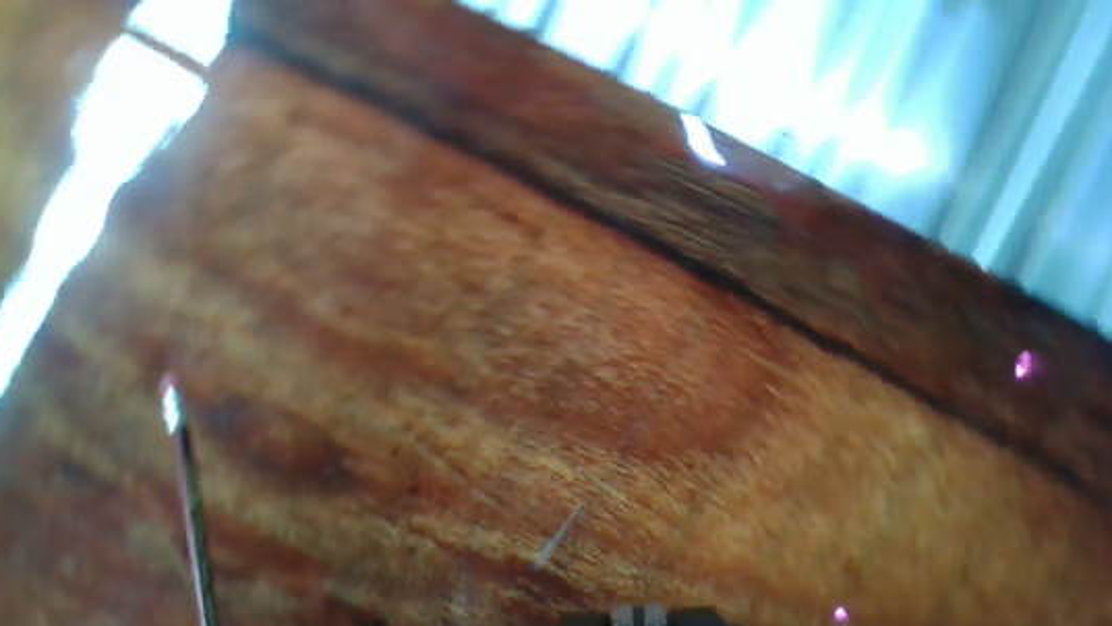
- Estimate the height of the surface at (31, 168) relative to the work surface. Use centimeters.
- 0.0 cm
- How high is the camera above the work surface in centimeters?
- 42.2 cm
